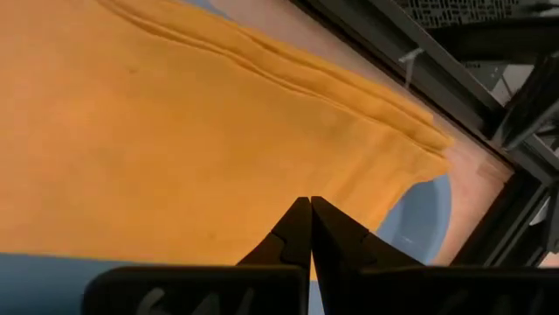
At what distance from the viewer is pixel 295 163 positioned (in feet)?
0.475

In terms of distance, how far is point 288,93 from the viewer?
130mm

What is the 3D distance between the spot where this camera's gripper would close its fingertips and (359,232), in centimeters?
3.7

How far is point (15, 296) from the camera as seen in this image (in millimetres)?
120

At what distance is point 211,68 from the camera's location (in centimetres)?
11.6

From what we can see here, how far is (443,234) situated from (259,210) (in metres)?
0.126

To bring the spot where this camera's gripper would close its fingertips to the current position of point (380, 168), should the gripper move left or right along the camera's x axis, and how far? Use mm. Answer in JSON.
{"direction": "right", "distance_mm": 47}

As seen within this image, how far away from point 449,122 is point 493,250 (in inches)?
4.46

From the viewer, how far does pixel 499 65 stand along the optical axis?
16.1 cm

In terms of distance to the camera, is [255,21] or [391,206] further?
[391,206]

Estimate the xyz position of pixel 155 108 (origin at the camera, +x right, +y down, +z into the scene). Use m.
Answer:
(-0.052, -0.021, 0.116)

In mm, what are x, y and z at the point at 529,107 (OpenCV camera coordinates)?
(131, -27, 147)

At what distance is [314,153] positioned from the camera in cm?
14.7

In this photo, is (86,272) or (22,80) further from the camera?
(86,272)

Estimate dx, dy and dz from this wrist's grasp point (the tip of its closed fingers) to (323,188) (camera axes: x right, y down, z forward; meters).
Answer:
(0.013, -0.002, 0.046)

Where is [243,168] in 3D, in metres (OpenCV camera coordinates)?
(-0.018, 0.004, 0.137)

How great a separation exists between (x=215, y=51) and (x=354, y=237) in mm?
89

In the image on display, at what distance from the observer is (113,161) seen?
11.8 cm

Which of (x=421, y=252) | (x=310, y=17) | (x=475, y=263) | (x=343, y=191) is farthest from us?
(x=475, y=263)

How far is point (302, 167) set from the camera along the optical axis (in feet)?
0.482

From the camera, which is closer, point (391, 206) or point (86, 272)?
point (86, 272)

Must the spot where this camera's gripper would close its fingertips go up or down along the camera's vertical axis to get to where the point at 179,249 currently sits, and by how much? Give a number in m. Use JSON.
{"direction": "down", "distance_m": 0.027}

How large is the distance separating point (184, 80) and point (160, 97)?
0.49 inches

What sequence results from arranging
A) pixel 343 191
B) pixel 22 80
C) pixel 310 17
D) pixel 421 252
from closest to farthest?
pixel 22 80 < pixel 310 17 < pixel 343 191 < pixel 421 252

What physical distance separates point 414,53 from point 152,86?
0.387ft

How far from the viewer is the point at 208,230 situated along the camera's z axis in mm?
143

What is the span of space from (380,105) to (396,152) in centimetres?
3.1
